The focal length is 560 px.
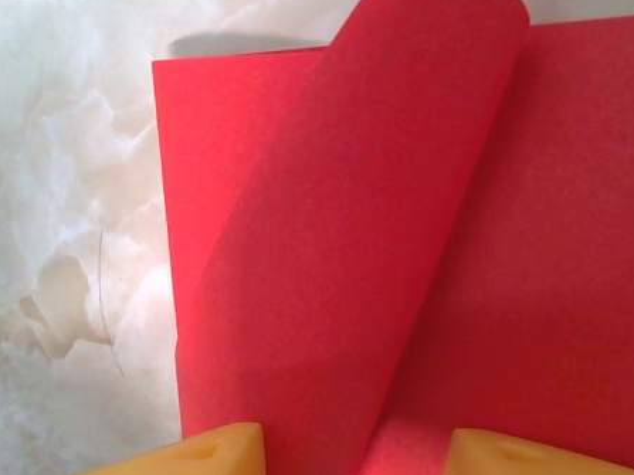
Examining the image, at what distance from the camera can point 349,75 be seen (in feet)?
0.27

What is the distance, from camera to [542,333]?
0.248 ft

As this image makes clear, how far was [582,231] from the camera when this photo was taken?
0.232ft

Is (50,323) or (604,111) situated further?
(50,323)

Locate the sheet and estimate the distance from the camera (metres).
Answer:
(348, 219), 0.084 metres

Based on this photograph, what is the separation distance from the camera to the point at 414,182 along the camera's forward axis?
0.08 metres

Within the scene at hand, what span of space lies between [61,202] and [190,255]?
5.0cm

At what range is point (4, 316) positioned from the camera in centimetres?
17.9

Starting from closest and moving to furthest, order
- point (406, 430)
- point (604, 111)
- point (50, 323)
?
point (604, 111) → point (406, 430) → point (50, 323)

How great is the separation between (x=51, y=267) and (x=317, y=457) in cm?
10.0

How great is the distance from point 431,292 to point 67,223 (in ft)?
0.34

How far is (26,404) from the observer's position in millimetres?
182

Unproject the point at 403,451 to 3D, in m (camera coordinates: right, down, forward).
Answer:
(0.014, 0.036, 0.091)

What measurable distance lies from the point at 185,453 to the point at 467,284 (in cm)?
4.7

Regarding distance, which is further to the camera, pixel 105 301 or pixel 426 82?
pixel 105 301

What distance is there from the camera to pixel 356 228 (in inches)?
3.31

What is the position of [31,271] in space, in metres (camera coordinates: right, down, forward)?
(-0.080, 0.010, 0.164)

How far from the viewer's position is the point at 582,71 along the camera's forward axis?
0.223 ft
